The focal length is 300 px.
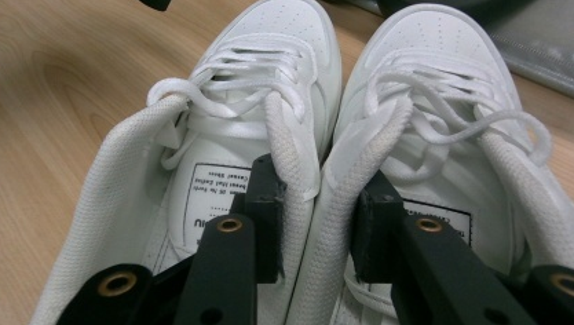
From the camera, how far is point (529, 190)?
0.084m

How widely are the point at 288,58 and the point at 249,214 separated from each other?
0.103 meters

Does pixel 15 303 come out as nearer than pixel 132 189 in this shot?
No

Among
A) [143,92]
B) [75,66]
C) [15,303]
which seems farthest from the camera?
[75,66]

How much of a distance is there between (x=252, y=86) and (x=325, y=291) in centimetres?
8.9

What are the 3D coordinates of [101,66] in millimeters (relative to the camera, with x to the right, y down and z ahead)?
(-167, -86, 267)

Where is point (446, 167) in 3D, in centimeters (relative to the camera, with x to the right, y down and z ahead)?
(6.0, 0.2, 11.2)

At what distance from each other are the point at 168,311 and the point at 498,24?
32.5cm

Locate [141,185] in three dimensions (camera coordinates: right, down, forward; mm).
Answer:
(-52, 8, 106)

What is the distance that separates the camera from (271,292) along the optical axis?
88mm

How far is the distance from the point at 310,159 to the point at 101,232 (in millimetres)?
68

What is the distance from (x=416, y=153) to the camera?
11.9 cm

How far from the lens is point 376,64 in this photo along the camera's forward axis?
0.533 ft

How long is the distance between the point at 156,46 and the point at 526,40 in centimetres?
32.2

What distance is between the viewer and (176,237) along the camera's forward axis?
0.382 ft

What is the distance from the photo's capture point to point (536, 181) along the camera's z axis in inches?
3.33

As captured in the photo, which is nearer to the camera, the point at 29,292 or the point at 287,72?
the point at 287,72

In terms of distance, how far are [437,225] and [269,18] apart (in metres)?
0.167

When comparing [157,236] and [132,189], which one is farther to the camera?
[157,236]

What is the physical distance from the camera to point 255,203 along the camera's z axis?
75mm

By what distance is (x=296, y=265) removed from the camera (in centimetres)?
9.0

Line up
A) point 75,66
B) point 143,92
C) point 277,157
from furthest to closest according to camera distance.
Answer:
point 75,66 → point 143,92 → point 277,157

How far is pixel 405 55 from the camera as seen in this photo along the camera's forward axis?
0.522ft
